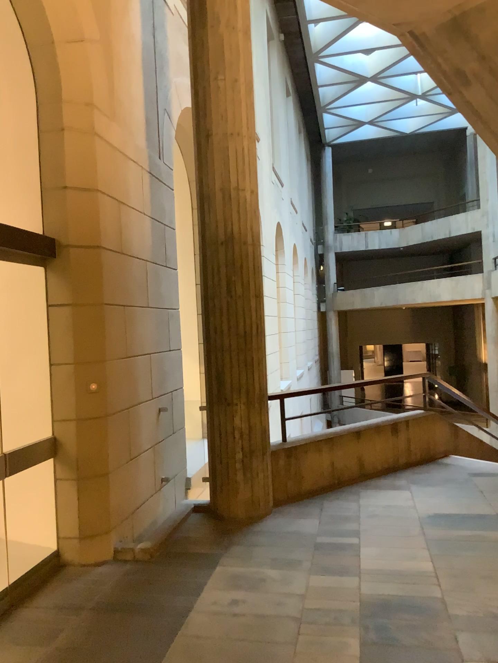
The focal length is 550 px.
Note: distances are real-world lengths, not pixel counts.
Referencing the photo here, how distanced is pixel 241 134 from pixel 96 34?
1.27 m

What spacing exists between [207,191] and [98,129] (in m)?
0.96

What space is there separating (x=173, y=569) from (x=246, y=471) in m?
1.08

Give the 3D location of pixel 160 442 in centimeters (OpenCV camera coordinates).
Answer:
(-73, 100, 464)

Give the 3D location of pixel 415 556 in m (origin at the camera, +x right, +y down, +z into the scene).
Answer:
(1.08, 1.50, 3.55)

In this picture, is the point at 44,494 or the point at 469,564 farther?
the point at 44,494

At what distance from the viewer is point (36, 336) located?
392cm

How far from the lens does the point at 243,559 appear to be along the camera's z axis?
3.61m

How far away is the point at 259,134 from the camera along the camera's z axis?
4.66 m

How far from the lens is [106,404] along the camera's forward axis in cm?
377

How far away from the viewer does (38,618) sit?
9.72 feet

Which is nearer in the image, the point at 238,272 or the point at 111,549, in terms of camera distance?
the point at 111,549

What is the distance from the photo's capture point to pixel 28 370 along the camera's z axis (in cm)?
388

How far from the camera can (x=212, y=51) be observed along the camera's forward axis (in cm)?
439

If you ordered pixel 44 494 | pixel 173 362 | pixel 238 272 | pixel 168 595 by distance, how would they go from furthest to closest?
pixel 173 362, pixel 238 272, pixel 44 494, pixel 168 595

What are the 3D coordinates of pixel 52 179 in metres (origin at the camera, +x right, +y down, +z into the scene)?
(-1.31, -0.97, 3.68)

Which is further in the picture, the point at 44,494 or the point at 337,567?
the point at 44,494

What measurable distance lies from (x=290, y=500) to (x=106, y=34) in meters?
3.97

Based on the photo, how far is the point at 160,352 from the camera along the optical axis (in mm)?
4699

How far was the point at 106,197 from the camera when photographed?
3.90 metres

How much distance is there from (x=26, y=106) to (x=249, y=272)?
2001mm

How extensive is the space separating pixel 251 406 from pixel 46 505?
1.65 metres

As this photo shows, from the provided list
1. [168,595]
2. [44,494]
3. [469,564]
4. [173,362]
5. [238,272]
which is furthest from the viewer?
[173,362]
